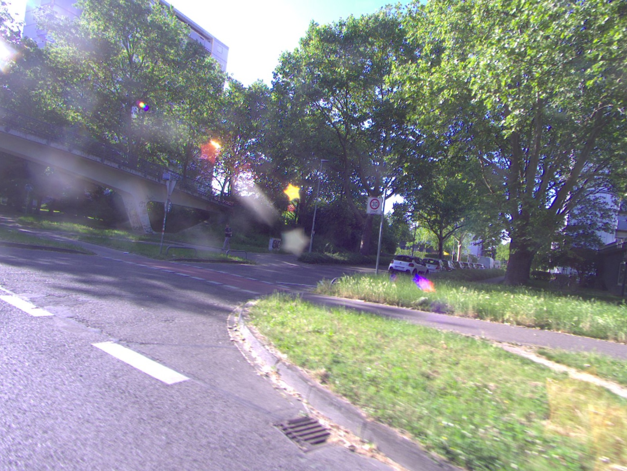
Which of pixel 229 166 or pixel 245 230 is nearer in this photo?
pixel 245 230

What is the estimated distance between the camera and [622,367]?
204 inches

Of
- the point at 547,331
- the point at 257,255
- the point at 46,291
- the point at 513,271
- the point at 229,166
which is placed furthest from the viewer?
the point at 229,166

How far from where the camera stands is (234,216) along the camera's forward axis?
3993 centimetres

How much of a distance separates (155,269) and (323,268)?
13.0m

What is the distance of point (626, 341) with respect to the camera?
735 centimetres

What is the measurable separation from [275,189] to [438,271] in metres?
17.9

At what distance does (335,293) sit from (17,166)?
45.3m

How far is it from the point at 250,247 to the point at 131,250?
13.0 m

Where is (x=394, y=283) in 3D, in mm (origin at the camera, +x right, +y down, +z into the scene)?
(2265, 1303, 10647)

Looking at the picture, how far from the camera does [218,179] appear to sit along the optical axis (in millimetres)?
56426

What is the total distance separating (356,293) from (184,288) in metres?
4.53

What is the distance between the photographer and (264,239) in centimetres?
3543

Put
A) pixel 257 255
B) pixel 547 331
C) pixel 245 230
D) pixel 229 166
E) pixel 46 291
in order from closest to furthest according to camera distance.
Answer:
1. pixel 46 291
2. pixel 547 331
3. pixel 257 255
4. pixel 245 230
5. pixel 229 166

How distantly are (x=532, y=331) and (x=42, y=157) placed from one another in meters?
29.2

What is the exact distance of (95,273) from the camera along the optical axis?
9.72m

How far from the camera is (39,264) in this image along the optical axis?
10409 millimetres

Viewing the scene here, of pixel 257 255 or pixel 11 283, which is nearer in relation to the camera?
pixel 11 283

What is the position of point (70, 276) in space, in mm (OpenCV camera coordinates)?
(-5384, 885, 8985)

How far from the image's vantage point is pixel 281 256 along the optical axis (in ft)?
94.5

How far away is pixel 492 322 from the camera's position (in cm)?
852

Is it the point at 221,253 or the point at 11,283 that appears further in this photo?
the point at 221,253

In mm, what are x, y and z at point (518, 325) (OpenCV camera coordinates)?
(4653, 1954, 8424)
